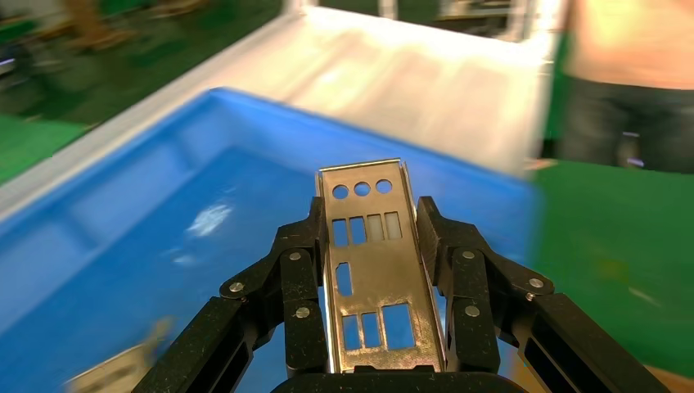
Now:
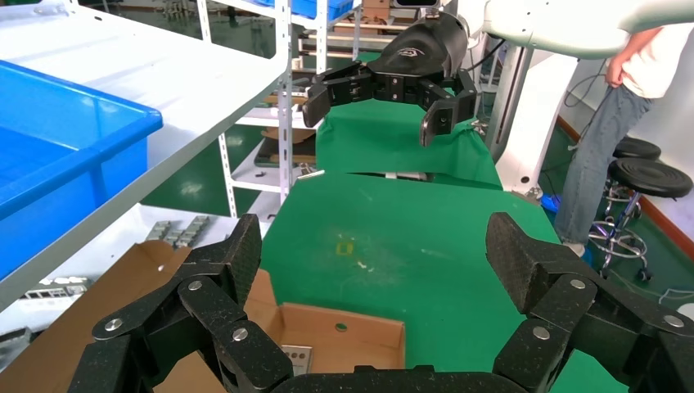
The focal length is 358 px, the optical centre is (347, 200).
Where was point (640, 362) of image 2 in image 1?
on the gripper
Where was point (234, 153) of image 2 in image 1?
hidden
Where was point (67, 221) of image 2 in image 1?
hidden
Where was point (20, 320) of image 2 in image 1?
hidden
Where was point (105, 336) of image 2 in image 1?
on the gripper
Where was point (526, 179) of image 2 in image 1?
out of view
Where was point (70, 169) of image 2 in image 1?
hidden
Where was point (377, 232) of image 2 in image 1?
[648, 250]
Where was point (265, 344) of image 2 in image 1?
on the gripper
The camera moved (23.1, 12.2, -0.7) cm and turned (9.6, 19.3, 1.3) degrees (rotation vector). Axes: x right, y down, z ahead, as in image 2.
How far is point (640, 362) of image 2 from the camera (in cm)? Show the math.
In image 1: it moves with the camera, so can't triangulate
Depth by eye: about 9.3 cm
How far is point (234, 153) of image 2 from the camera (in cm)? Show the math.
In image 1: hidden, so can't triangulate
Depth by eye: about 248.0 cm
